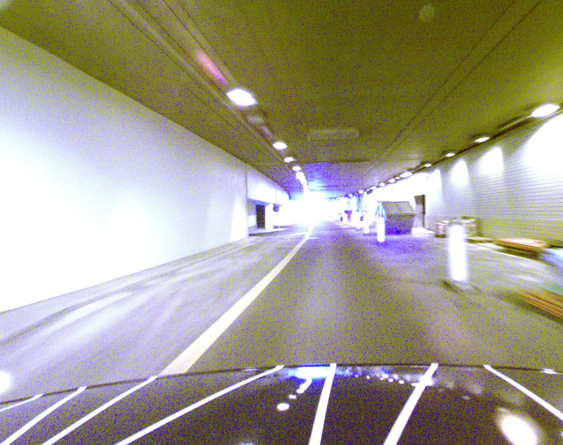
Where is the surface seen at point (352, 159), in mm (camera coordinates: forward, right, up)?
(15913, 3940, 3424)

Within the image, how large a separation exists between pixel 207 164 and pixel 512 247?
36.8 feet

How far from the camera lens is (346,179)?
26.2 meters

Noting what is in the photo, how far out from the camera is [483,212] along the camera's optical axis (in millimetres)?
12089

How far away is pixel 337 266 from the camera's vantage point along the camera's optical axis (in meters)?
8.90

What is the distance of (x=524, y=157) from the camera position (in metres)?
9.16

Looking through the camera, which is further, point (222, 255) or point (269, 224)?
point (269, 224)

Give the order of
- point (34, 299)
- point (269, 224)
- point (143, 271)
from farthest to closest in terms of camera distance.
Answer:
1. point (269, 224)
2. point (143, 271)
3. point (34, 299)

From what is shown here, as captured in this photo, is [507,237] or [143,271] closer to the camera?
[143,271]

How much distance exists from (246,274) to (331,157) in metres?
9.14

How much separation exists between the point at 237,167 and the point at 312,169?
553 centimetres

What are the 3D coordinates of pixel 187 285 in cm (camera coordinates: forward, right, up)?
(773, -215, -149)

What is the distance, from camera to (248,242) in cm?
1624

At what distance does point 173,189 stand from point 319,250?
593 cm

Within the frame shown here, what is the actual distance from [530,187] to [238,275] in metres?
9.94

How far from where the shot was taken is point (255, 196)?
2009cm

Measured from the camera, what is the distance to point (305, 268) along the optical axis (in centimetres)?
884

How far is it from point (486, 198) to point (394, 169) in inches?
340

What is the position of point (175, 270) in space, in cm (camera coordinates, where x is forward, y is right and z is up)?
(926, -290, -135)

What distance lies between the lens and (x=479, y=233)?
39.8 feet

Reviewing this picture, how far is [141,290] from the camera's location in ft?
24.5

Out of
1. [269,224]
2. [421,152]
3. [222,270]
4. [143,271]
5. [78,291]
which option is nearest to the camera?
[78,291]

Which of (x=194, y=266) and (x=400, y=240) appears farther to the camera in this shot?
(x=400, y=240)
